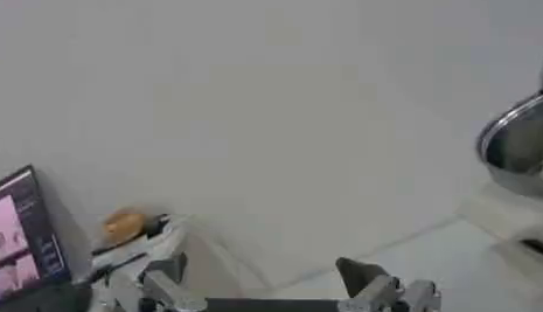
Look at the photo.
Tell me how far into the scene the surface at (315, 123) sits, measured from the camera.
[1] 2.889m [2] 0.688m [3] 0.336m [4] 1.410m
2
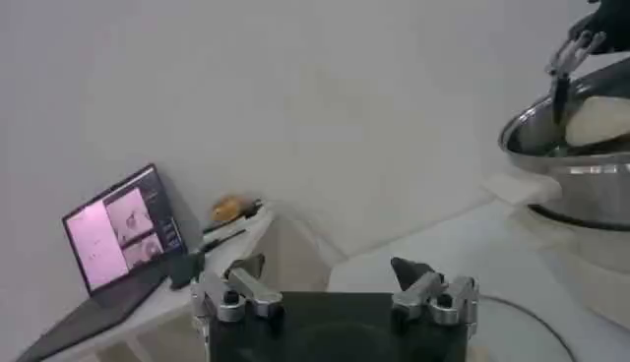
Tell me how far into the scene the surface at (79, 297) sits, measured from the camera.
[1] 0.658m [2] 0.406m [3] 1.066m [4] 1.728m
3
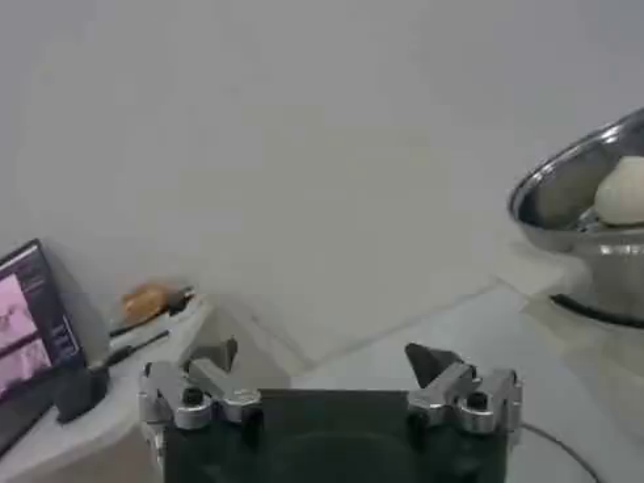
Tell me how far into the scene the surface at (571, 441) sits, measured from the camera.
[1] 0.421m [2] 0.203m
1
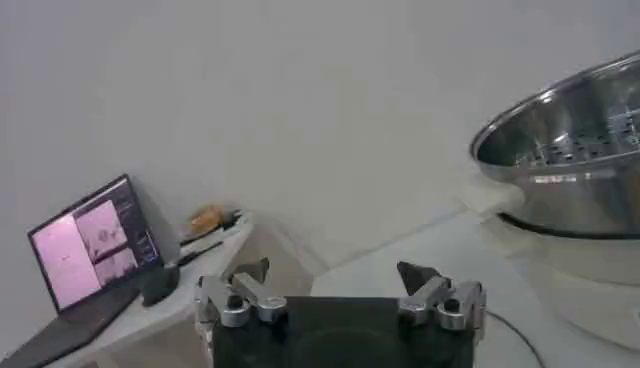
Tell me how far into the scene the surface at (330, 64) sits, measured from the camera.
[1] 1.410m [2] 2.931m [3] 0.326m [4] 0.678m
4
